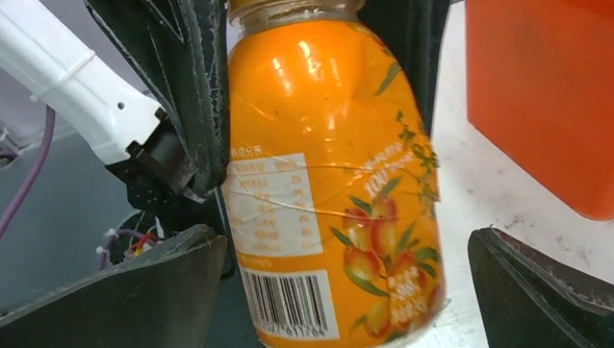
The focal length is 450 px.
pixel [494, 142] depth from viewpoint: 54.5cm
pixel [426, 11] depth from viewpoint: 14.5cm
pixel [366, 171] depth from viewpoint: 11.1cm
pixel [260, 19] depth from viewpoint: 12.1cm
